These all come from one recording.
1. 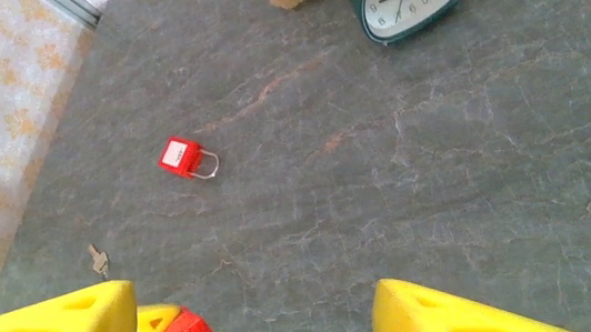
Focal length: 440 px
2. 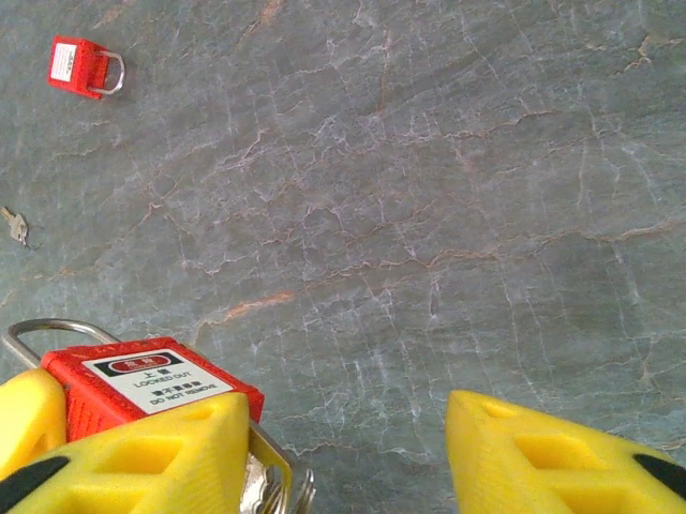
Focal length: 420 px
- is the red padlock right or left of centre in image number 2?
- Left.
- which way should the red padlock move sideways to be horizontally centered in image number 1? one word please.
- Right.
